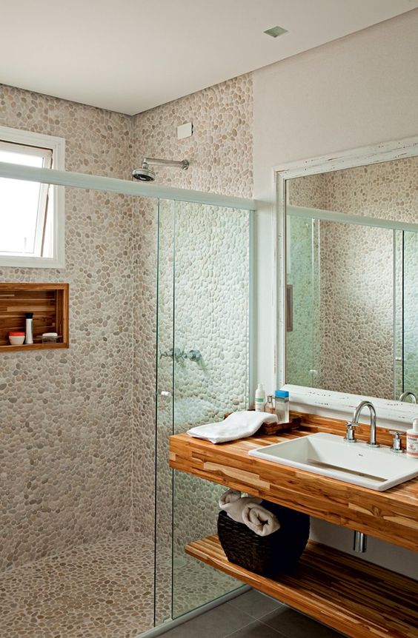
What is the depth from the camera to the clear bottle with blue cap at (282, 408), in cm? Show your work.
Opposite edges: (282, 389), (281, 423)
Actual span across the view ≈ 16.4 cm
Apparent span = √((282 − 281)² + (423 − 389)²) = 34 px
Focal length ≈ 590 px
Depth = focal length × actual span ÷ apparent span = 590 × 16.4 ÷ 34 = 284.6 cm
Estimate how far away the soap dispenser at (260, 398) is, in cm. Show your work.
Opposite edges: (260, 384), (260, 412)
Actual span across the view ≈ 13.4 cm
Apparent span = 412 − 384 = 28 px
Depth = focal length × actual span ÷ apparent span = 590 × 13.4 ÷ 28 = 282.4 cm
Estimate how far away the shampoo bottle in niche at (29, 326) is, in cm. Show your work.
Opposite edges: (29, 312), (29, 344)
Actual span across the view ≈ 18.6 cm
Apparent span = 344 − 312 = 32 px
Depth = focal length × actual span ÷ apparent span = 590 × 18.6 ÷ 32 = 342.9 cm
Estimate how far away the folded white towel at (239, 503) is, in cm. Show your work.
Opposite edges: (218, 500), (242, 522)
Actual span across the view ≈ 14.7 cm
Apparent span = √((242 − 218)² + (522 − 500)²) = 33 px
Depth = focal length × actual span ÷ apparent span = 590 × 14.7 ÷ 33 = 262.8 cm
